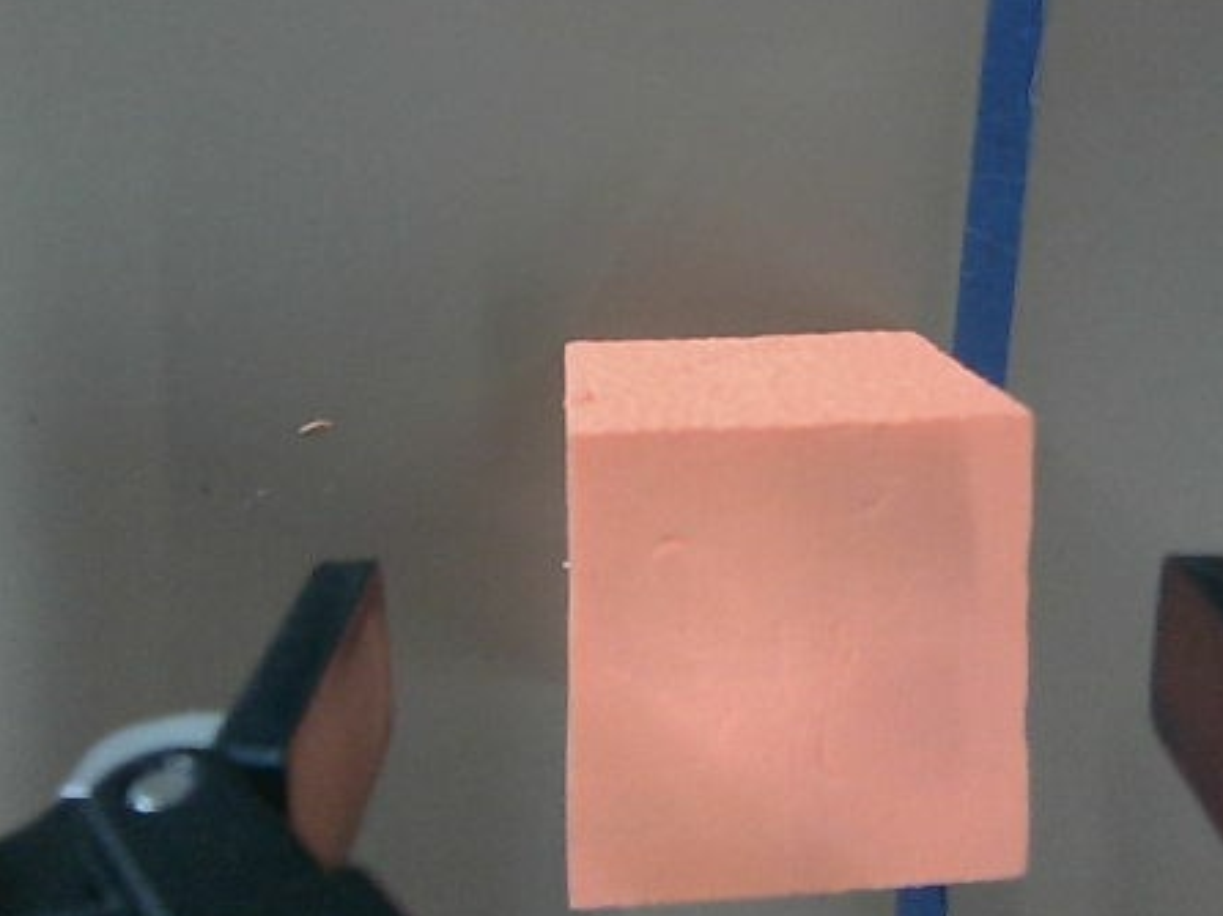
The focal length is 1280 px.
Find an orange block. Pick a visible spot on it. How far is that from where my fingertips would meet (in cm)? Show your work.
Where the fingertips would meet: at (767, 597), depth ≈ 15.9 cm
Orange block: at (796, 623), depth ≈ 15.9 cm
Ahead = object depth − fingertip depth = 15.9 − 15.9 = 0.0 cm
Right of the fingertips ≈ 0.4 cm
Down from the fingertips ≈ 0.3 cm
Distance = √(ahead² + right² + down²) = √(0.0² + 0.4² + 0.3²) = 0.5 cm
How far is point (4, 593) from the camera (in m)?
0.209
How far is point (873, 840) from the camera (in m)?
0.163
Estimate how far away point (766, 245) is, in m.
0.212
